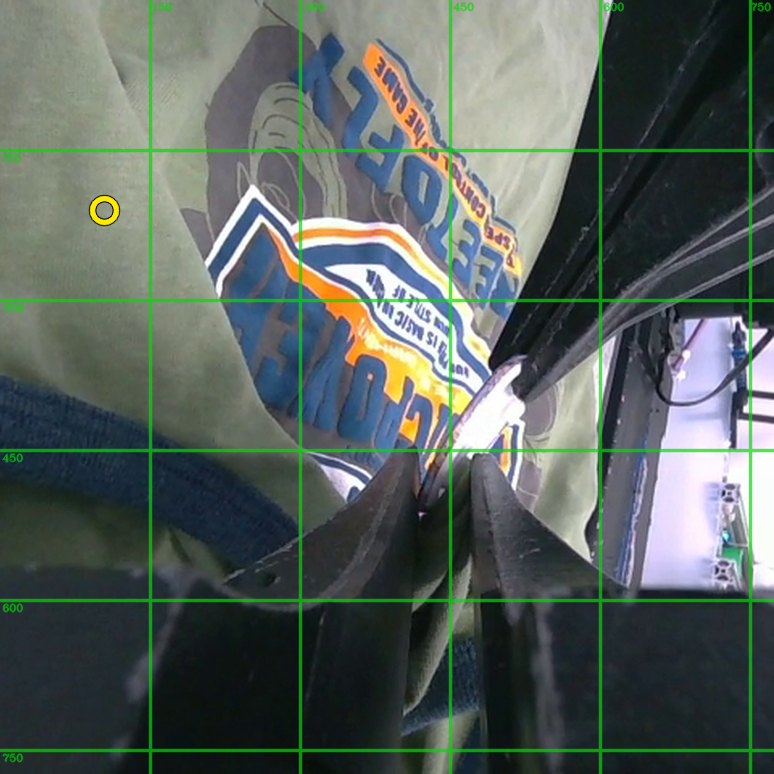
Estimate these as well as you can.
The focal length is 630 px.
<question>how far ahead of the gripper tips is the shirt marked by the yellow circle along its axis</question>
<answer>1.8 centimetres</answer>
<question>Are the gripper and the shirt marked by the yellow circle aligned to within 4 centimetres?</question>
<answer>no</answer>
